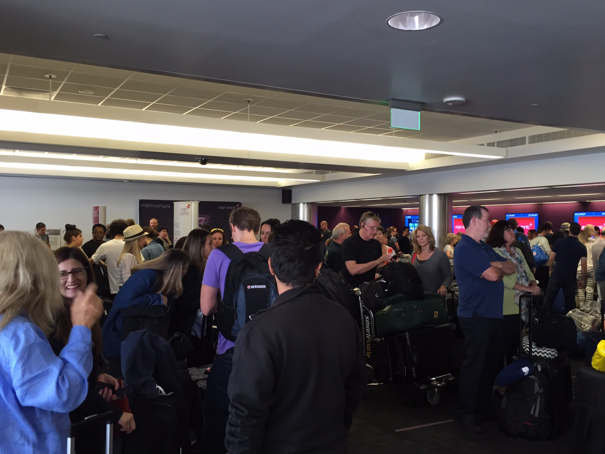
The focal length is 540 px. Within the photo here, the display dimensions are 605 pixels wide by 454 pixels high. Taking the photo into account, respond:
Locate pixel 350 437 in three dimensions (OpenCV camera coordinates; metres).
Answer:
(0.36, 1.58, 4.04)

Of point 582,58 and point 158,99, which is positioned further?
point 158,99

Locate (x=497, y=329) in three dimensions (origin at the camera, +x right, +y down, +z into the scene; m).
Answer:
(1.54, 0.81, 4.21)

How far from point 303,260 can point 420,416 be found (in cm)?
327

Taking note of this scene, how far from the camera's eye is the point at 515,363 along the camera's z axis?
4.02m

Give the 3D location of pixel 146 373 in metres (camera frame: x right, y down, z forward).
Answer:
(-0.78, 0.73, 2.73)

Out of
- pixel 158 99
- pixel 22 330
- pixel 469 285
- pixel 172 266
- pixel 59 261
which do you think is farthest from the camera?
pixel 158 99

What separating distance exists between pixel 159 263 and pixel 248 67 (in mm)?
1762

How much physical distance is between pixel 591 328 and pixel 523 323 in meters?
2.71

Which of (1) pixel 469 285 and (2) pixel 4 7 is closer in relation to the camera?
(2) pixel 4 7

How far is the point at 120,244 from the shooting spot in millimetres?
6206

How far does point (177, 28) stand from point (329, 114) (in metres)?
5.01

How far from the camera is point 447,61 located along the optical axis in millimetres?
4033

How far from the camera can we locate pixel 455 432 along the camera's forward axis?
4.12 m

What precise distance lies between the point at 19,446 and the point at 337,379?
0.95 m

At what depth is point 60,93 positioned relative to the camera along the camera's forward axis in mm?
7441

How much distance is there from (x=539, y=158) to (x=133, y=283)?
8416mm

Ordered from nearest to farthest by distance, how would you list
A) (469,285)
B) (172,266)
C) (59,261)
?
1. (59,261)
2. (172,266)
3. (469,285)

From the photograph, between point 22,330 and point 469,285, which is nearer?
point 22,330

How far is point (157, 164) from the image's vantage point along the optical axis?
12368mm

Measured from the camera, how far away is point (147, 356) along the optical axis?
9.02ft

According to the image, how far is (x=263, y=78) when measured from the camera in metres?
4.63

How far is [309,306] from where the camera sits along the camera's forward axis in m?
1.67
